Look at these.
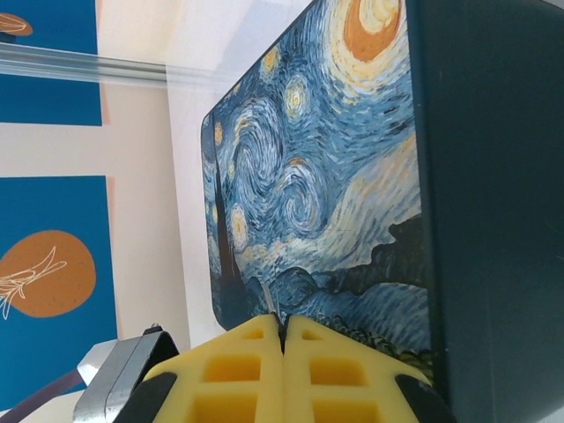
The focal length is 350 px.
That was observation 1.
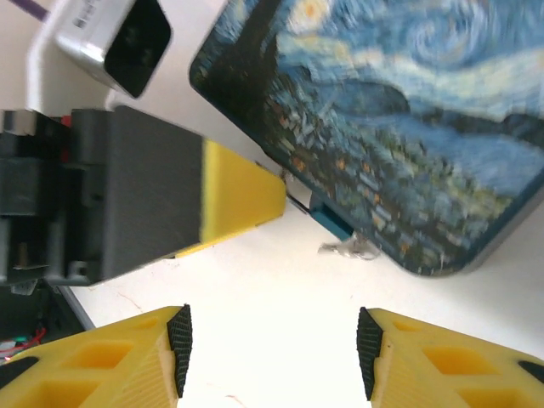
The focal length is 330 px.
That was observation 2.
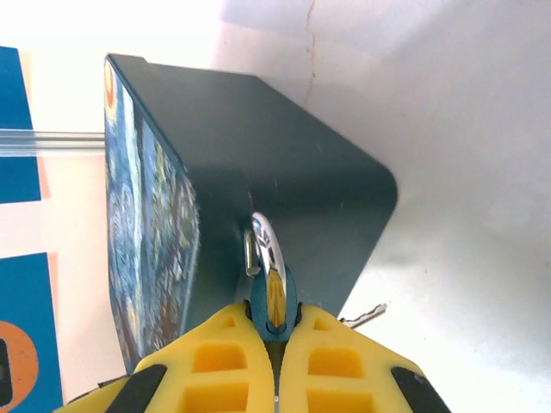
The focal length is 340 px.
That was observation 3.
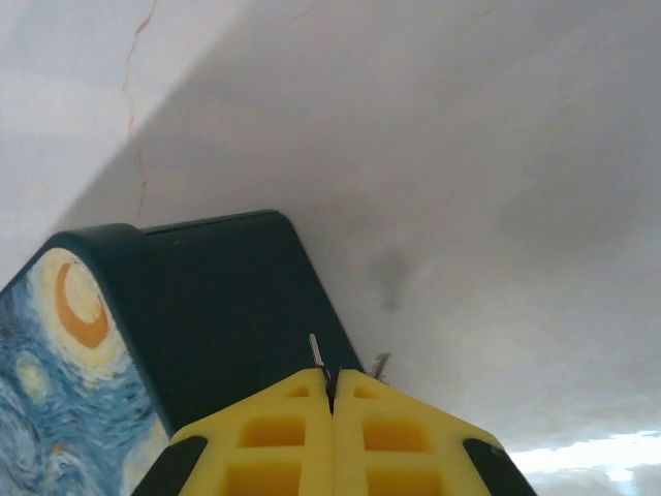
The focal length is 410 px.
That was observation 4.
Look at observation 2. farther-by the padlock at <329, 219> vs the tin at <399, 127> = 5.2 cm.
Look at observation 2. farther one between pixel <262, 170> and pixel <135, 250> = Pixel <262, 170>.
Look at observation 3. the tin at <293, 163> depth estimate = 10.1 cm.
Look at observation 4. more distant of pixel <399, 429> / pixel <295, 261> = Pixel <295, 261>.
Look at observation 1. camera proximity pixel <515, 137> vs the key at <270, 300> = Pixel <515, 137>.
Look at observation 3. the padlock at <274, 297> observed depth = 7.9 cm.
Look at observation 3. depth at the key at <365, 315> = 13.5 cm.
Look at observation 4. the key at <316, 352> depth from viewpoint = 12.3 cm.
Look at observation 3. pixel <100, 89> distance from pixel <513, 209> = 67.6 cm.
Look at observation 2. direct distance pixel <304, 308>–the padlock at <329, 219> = 6.8 cm.
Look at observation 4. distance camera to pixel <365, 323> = 14.2 cm.
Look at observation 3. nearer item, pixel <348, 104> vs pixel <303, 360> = Pixel <303, 360>.
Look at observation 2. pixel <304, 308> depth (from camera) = 20.3 cm.
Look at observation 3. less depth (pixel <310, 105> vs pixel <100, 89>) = Pixel <310, 105>.
